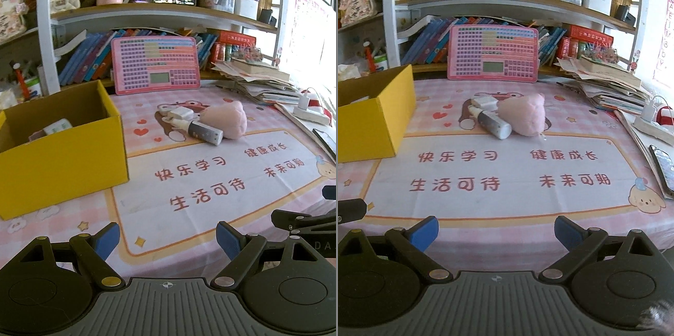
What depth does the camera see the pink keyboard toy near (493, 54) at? I'd say 59.0 cm.
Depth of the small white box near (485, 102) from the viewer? Roughly 42.4 cm.
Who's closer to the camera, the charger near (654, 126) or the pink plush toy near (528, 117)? It's the pink plush toy.
